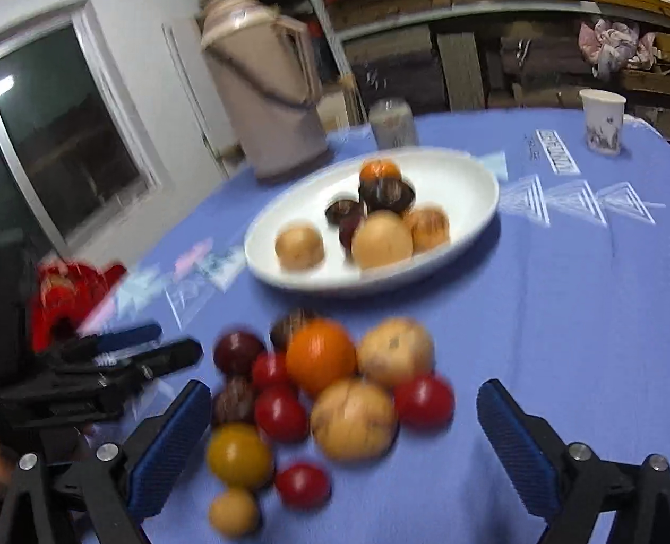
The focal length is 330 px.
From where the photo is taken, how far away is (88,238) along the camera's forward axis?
109.2 centimetres

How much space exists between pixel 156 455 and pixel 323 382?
0.362 ft

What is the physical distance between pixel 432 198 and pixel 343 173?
0.434 ft

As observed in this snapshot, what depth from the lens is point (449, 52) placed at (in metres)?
1.068

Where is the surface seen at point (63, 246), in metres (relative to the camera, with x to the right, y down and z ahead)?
(-1.087, -0.123, 0.970)

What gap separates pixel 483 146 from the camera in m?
0.428

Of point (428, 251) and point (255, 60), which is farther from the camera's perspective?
point (255, 60)

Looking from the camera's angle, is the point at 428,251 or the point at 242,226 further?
the point at 242,226

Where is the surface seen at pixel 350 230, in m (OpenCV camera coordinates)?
(0.012, -0.034, 0.266)

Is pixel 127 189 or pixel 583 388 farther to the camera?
pixel 127 189

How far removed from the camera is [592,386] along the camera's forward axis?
0.431ft

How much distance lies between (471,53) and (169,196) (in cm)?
146.2

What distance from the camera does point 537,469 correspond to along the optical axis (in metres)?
0.060

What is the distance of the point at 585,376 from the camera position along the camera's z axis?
0.138m

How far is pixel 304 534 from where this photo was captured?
12.6cm

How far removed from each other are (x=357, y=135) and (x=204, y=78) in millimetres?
1265

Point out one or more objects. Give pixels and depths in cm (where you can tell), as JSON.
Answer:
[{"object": "paper cup", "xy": [603, 121]}, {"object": "white oval plate", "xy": [471, 193], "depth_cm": 30.1}, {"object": "tall beige thermos jug", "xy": [269, 87], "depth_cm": 44.3}]

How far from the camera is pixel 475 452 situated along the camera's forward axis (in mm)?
135
